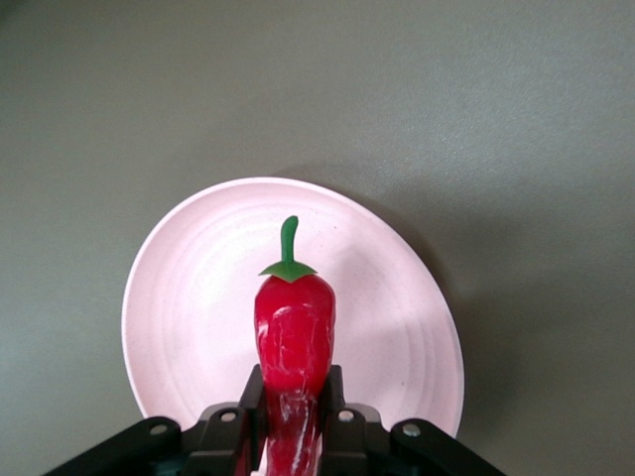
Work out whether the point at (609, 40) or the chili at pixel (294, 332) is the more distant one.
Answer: point at (609, 40)
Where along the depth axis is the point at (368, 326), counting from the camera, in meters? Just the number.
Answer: 0.209
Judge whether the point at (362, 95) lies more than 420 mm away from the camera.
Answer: no
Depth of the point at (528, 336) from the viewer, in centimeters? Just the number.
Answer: 18.9
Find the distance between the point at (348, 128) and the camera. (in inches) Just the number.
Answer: 8.0
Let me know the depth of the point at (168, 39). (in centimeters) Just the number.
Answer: 22.8
